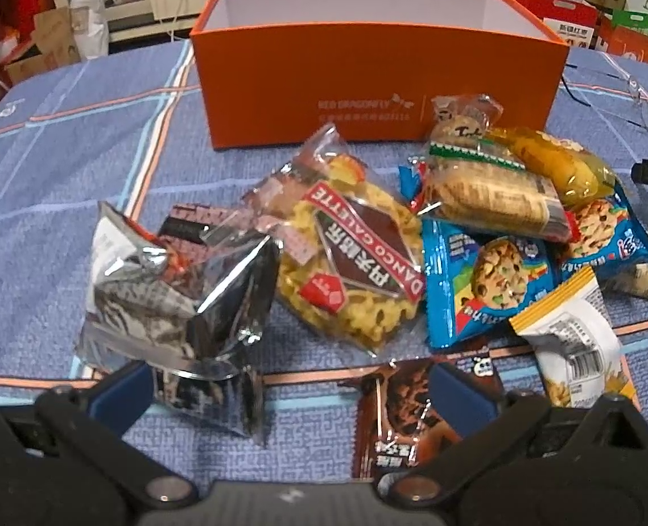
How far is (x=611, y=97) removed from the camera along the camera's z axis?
417 millimetres

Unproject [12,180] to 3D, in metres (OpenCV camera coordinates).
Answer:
(-0.296, -0.080, 0.320)

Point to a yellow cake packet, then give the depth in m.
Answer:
[549, 164], 0.261 m

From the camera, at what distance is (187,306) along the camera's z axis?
0.164m

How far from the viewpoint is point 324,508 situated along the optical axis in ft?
0.181

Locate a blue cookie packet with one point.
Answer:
[486,282]

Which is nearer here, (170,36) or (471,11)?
(471,11)

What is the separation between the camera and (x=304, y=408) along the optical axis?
0.201 metres

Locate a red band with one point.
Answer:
(369, 237)

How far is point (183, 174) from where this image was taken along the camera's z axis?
31.1 cm

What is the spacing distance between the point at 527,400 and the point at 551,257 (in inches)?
7.45

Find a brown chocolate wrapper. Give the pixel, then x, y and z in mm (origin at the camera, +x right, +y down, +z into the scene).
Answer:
(401, 419), at (35, 69, 177)

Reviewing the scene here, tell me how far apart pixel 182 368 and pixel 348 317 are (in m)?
0.086

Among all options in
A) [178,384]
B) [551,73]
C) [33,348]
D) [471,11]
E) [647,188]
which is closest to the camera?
[178,384]

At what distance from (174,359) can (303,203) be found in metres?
0.103

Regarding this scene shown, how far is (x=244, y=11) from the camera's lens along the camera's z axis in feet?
1.189

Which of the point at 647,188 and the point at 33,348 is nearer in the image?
the point at 33,348

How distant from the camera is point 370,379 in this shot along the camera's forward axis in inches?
7.39

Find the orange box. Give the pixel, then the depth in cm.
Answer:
(378, 77), 27.4 cm

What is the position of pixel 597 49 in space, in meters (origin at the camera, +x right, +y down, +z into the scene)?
(1.153, -0.879, 1.324)

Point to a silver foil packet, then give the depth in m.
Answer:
[173, 305], 0.164 m

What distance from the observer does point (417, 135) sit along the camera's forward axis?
1.045 ft

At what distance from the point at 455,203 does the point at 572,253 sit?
85 mm
